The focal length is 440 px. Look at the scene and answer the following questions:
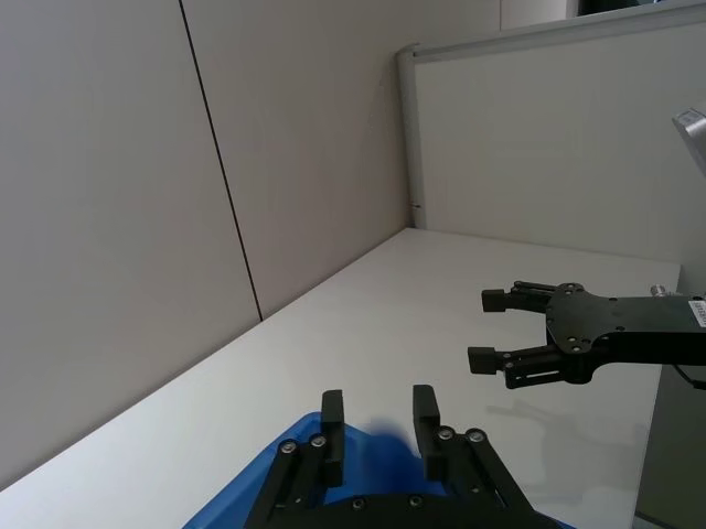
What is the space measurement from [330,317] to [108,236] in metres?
0.310

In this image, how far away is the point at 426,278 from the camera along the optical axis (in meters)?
0.712

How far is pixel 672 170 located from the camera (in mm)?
602

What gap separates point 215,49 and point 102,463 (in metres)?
0.470

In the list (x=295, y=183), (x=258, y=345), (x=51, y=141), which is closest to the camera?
(x=51, y=141)

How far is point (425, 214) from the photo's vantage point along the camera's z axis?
0.863 meters

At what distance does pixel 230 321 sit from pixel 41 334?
0.227 metres

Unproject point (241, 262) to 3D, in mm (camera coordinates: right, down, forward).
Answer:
(-156, 6, 596)

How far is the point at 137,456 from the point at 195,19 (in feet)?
1.565

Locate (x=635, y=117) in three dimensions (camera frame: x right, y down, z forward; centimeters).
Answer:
(39.3, -19.7, 60.2)

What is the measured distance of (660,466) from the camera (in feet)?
2.477

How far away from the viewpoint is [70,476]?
0.411 meters

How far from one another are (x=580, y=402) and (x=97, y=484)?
0.469 metres

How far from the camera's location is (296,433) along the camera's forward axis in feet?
1.131

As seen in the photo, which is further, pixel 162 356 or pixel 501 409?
pixel 162 356

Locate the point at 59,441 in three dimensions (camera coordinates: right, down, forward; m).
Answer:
(-0.297, 0.184, 0.432)

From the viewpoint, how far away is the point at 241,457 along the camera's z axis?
1.374 ft

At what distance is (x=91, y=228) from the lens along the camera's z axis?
438 millimetres

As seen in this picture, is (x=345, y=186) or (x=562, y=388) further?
(x=345, y=186)

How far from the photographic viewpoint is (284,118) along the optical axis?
61.6cm

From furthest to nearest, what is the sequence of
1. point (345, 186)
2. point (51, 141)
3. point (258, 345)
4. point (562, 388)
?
point (345, 186) > point (258, 345) > point (562, 388) > point (51, 141)

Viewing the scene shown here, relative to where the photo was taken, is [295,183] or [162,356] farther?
[295,183]

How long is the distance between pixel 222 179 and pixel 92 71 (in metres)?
0.179
